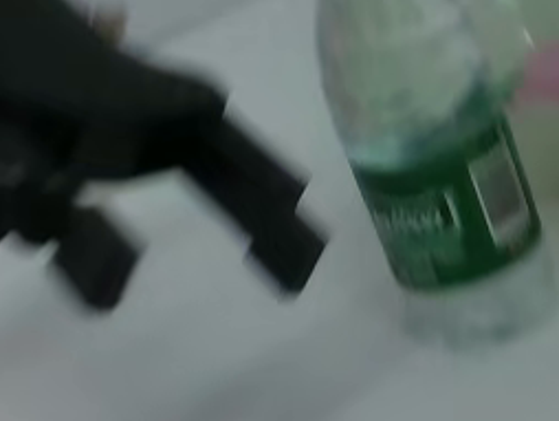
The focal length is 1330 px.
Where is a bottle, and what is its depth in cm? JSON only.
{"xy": [419, 117], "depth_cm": 45.6}
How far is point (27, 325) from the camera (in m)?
0.642
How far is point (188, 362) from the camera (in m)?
0.553
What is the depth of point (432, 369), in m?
0.487
